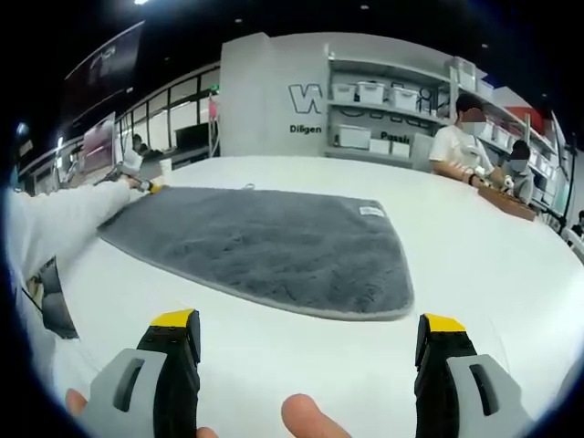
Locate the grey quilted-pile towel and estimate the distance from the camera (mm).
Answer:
[274,245], 272 mm

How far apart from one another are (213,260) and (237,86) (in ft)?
10.117

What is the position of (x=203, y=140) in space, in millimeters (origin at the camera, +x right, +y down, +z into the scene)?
(-1830, -1624, 2994)

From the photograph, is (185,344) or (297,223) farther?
(297,223)

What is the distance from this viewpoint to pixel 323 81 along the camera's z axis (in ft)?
6.956

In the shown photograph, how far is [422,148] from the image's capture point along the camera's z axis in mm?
1223

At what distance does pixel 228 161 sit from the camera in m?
1.030

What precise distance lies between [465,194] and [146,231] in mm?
1103

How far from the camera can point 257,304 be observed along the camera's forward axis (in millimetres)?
188

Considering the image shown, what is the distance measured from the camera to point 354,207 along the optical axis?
0.400 meters

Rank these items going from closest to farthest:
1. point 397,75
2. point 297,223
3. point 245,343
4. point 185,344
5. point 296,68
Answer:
1. point 185,344
2. point 245,343
3. point 297,223
4. point 397,75
5. point 296,68

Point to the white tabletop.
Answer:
(474, 245)

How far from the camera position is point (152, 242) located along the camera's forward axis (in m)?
0.272

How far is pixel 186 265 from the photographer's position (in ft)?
0.753

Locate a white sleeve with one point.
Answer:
(64, 219)

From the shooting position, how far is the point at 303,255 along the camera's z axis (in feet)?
0.832

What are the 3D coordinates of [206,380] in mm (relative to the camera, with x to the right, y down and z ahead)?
(-79, 126, 107)

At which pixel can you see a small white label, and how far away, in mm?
(371,211), 387 mm

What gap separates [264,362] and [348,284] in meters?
0.124

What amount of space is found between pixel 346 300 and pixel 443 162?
1.232 metres

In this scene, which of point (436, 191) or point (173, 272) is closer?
point (173, 272)
